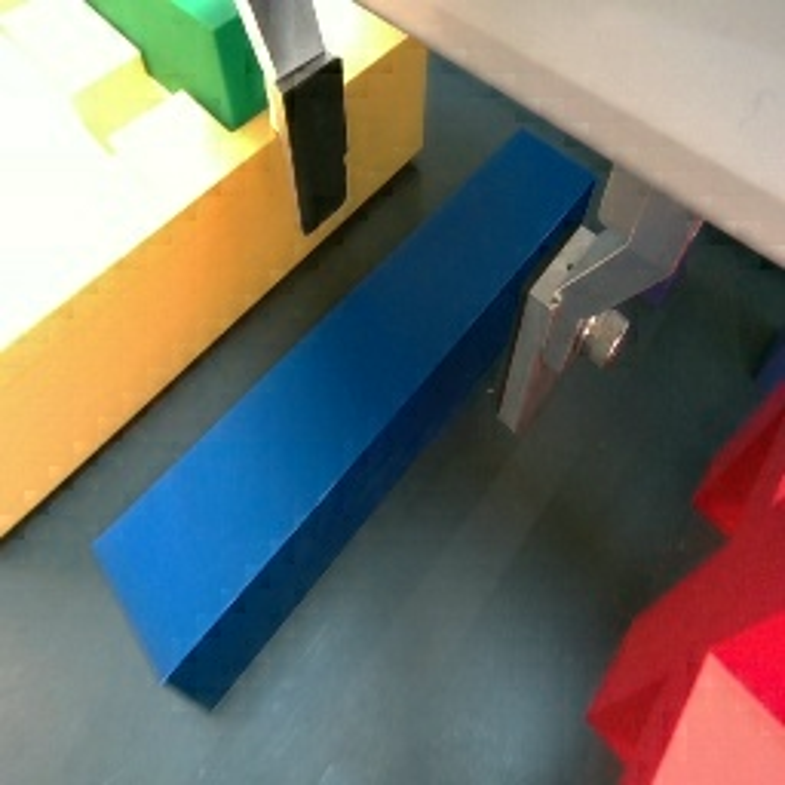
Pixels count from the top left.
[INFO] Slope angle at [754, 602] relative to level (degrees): 90°
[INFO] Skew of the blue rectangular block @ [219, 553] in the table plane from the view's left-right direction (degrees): 46°
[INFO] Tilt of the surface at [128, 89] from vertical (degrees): 2°
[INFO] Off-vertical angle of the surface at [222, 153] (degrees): 89°
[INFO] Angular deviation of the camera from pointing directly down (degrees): 34°
